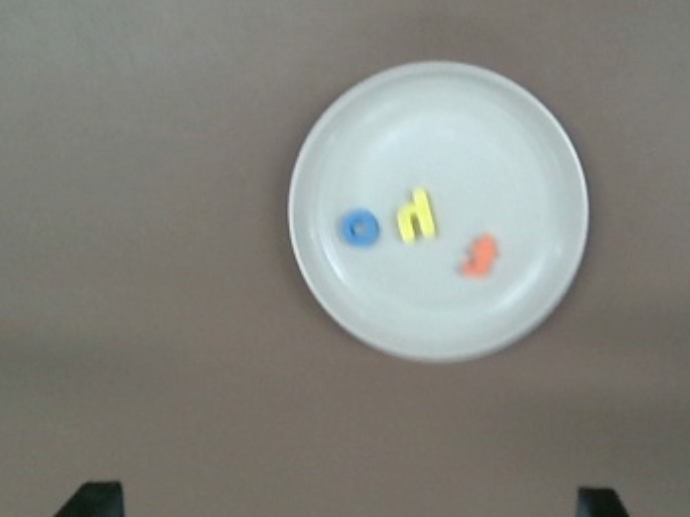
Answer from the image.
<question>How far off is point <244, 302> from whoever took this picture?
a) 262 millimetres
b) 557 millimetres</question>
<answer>b</answer>
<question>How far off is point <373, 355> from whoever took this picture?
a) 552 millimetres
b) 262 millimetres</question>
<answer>a</answer>
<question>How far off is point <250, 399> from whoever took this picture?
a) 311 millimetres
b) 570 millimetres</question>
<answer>b</answer>
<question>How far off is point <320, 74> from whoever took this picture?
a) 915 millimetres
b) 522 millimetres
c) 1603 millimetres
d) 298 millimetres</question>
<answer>b</answer>
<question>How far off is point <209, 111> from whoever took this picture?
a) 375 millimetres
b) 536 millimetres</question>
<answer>b</answer>
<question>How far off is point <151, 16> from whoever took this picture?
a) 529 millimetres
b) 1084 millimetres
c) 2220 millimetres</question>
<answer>a</answer>
